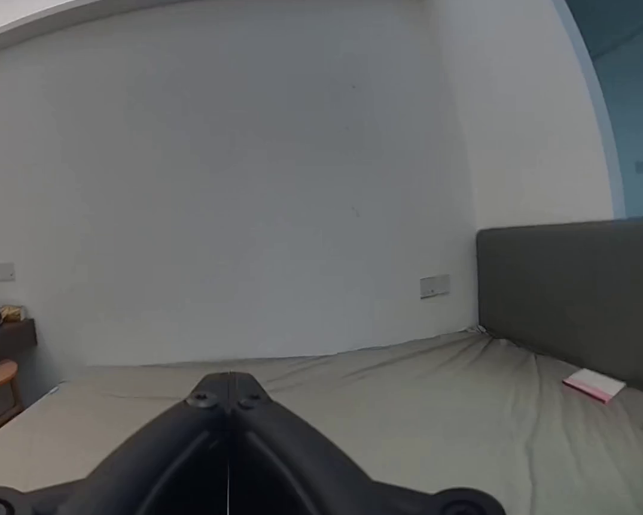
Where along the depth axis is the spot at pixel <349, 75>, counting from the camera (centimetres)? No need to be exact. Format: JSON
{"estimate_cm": 152}
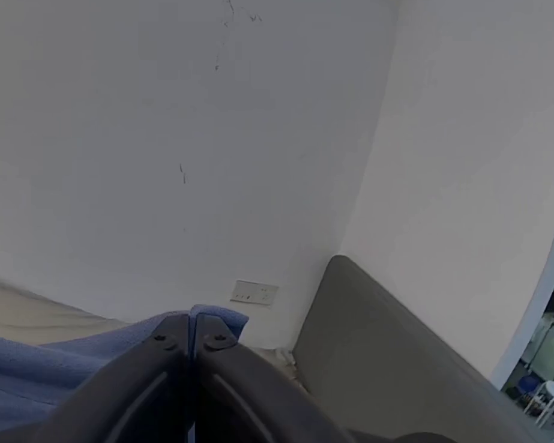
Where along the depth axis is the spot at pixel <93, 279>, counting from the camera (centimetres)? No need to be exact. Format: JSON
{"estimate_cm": 113}
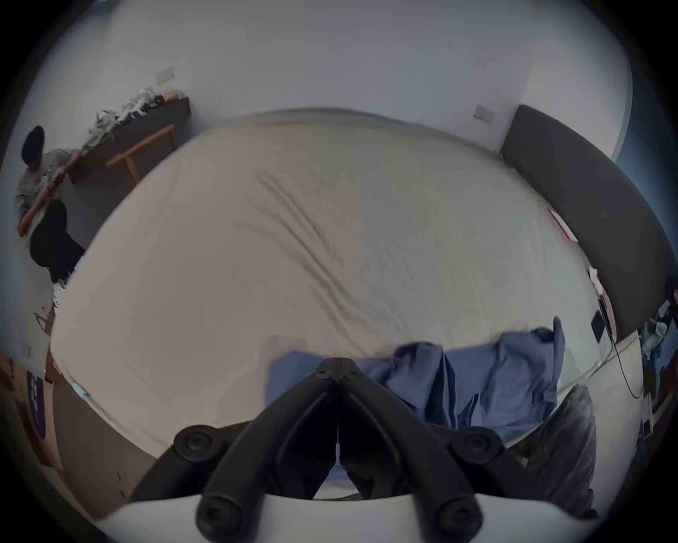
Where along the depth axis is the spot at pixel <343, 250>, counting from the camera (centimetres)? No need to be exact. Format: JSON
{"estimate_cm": 30}
